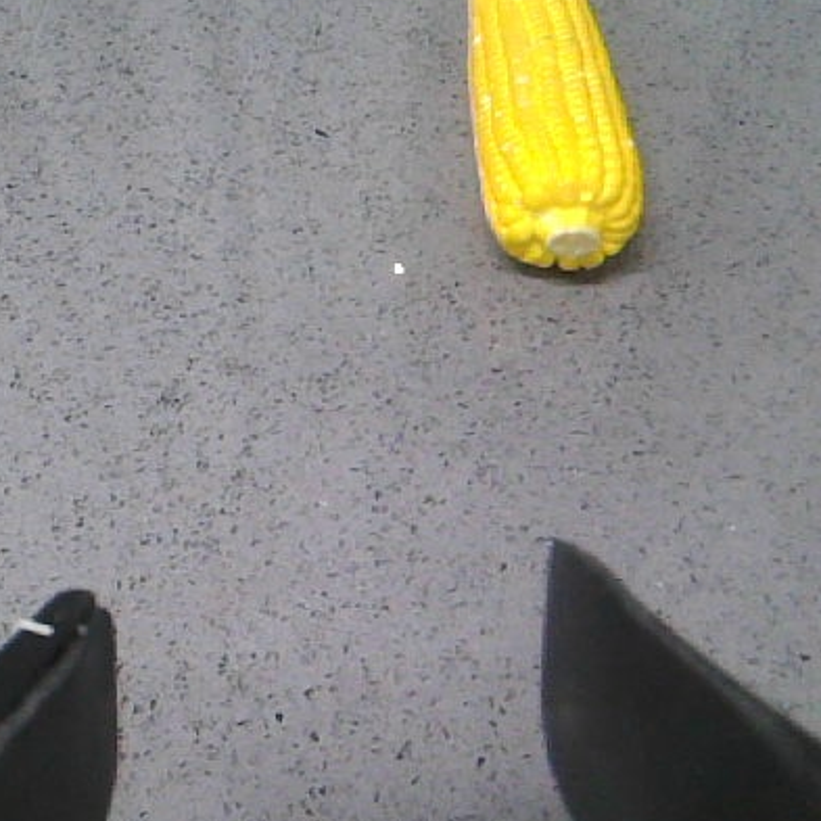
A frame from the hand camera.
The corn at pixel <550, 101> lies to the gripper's right.
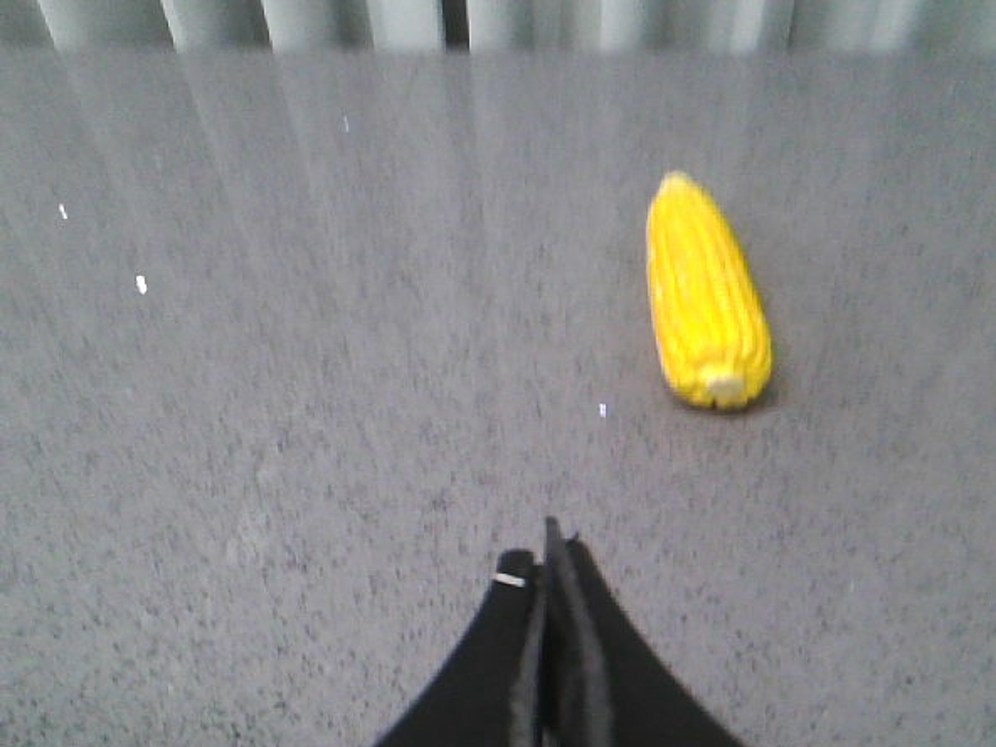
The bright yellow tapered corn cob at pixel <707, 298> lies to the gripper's right.
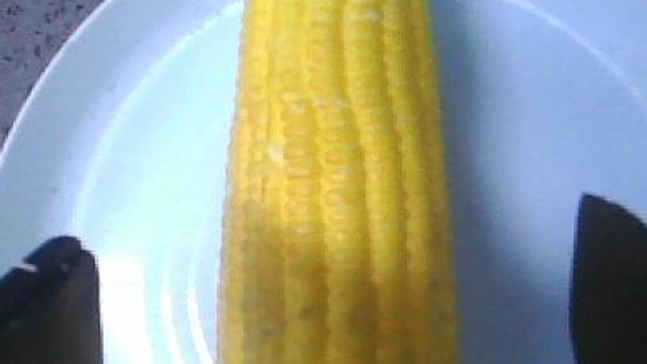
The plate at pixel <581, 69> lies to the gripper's right.
